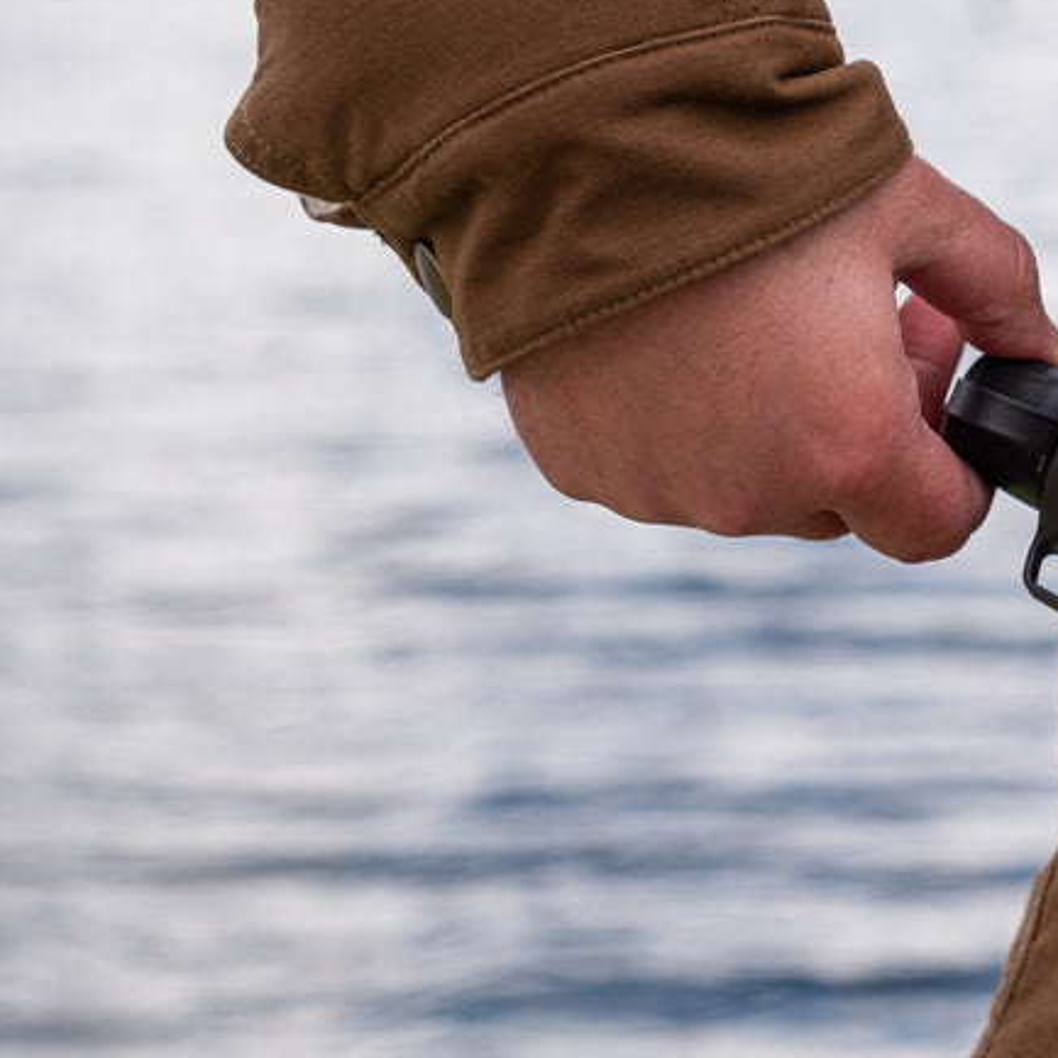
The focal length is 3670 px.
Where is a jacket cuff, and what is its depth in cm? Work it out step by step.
Location: (626, 177)
Opposite edges: (392, 248), (888, 96)
Span in pixels = sqrt((888 - 392)^2 + (248 - 96)^2) = 519 px
Real span ≈ 12.6 cm
Depth = focal length * real span / span in pixels = 3670 * 12.6 / 519 = 89.1 cm
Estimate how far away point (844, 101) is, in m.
0.916
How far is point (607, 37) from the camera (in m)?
0.877
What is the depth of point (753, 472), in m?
0.918
